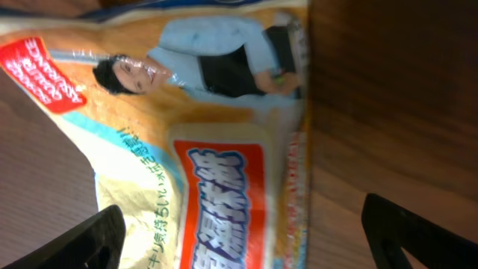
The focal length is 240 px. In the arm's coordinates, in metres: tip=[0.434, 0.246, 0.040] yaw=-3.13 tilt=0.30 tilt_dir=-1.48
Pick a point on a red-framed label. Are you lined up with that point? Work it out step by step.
Red-framed label: pixel (27, 63)
Where the gripper would land: (239, 182)
Offset right in the image ≈ -0.111 m
Offset up in the image ≈ 0.066 m
Image right, in the arm's axes = (cos(yaw), sin(yaw)) = (cos(-3.13), sin(-3.13)) = (-1.000, -0.012)
Image up, in the arm's axes = (-sin(yaw), cos(yaw)) = (0.012, -1.000)
Move = offset right × image right + offset up × image up = -0.111 × (-1.000, -0.012) + 0.066 × (0.012, -1.000) = (0.112, -0.065) m
New position = tip + move = (0.434, 0.246) + (0.112, -0.065) = (0.546, 0.181) m
Distance to move = √(0.112² + (-0.065)²) = 0.129 m
Lined up (within 0.02 m)? 0.129 ≥ 0.02, so no
